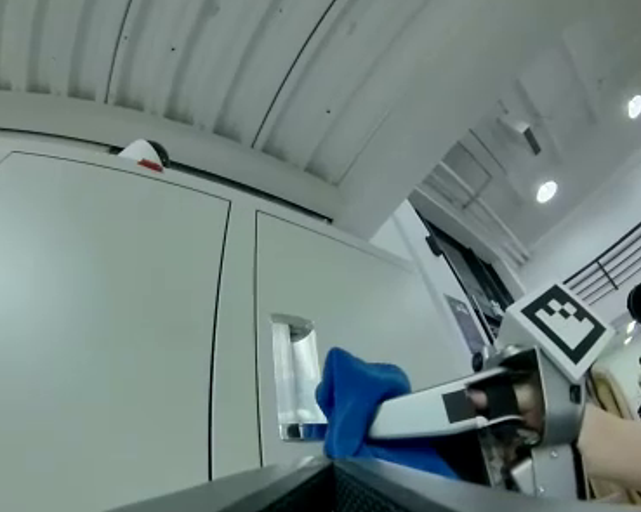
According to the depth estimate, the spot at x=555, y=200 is 478.9 cm from the camera.
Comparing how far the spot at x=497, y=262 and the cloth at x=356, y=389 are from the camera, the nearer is the cloth at x=356, y=389.
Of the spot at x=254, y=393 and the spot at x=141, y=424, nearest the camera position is the spot at x=141, y=424.
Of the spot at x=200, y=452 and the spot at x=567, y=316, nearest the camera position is the spot at x=200, y=452.
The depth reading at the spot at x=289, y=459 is 13.3 cm.
